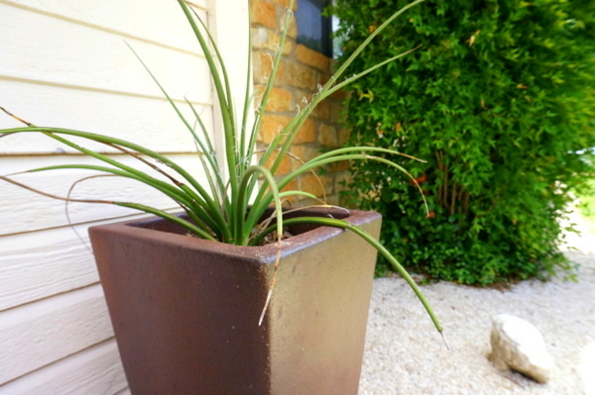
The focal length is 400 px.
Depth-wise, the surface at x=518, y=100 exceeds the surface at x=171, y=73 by 492 mm.
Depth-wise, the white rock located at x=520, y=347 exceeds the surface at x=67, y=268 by 202 mm.
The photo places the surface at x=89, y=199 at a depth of 1001 mm.
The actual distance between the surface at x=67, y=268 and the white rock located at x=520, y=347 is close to 1252 mm.
